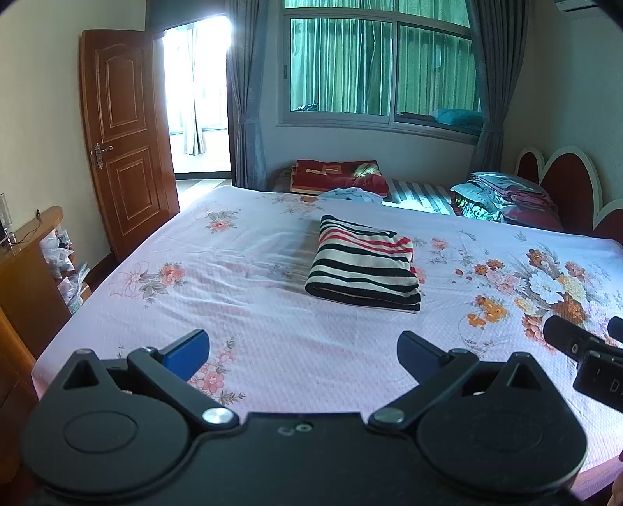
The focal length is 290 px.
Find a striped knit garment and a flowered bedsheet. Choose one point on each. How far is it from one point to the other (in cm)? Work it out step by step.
Striped knit garment: at (362, 266), depth ≈ 56.3 cm
Flowered bedsheet: at (226, 269), depth ≈ 60.3 cm
Difference across the image ≈ 28.1 cm
Depth difference = 60.3 - 56.3 = 4.0 cm
Straight-line distance = sqrt(difference across the image^2 + depth difference^2) = sqrt(28.1^2 + 4.0^2) = 28.4 cm
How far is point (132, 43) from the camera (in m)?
1.503
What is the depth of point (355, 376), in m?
0.398
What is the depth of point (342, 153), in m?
2.095
